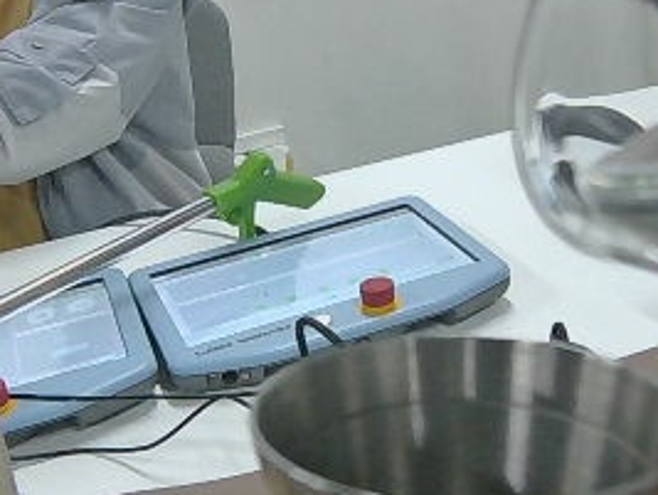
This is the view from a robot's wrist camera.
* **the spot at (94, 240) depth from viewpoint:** 1.224 metres
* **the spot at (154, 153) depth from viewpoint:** 1.283 metres
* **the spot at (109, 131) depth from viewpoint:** 1.211 metres
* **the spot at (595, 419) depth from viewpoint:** 0.236 metres
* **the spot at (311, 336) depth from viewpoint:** 0.911 metres
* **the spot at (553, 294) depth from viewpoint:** 0.983 metres
